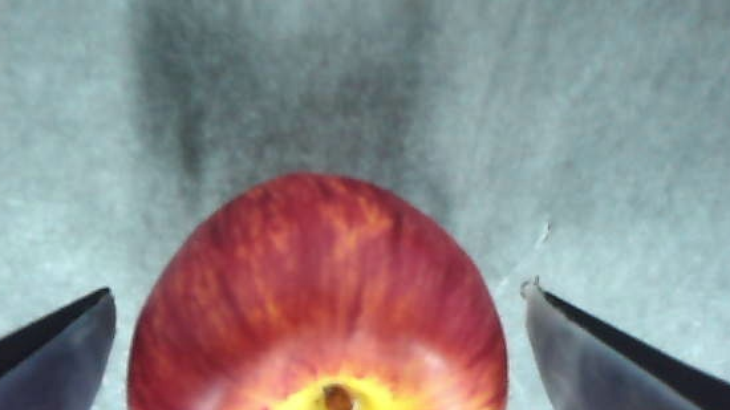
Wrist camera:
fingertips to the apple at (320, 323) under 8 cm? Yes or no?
yes
